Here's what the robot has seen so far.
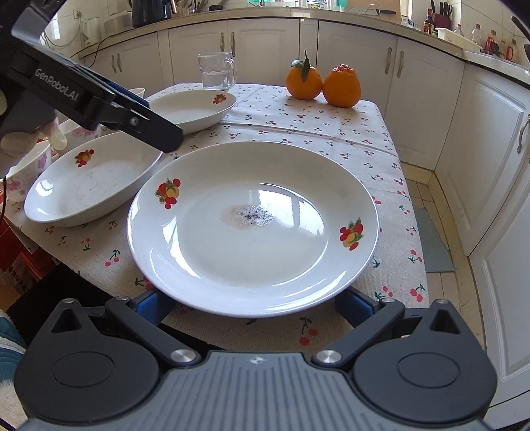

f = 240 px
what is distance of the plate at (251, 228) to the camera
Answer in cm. That's 19.1 centimeters.
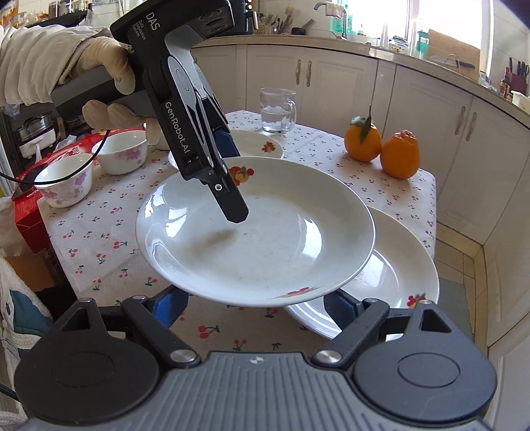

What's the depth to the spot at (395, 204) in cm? Its depth is about 34.1 centimeters.
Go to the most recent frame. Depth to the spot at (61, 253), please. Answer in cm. 23.2 centimeters.
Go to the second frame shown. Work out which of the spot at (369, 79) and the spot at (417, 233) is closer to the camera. Pretty sure it's the spot at (417, 233).
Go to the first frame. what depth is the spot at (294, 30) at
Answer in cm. The depth is 88.4 centimeters.
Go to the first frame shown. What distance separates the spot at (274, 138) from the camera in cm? Depth: 32.0 centimeters.
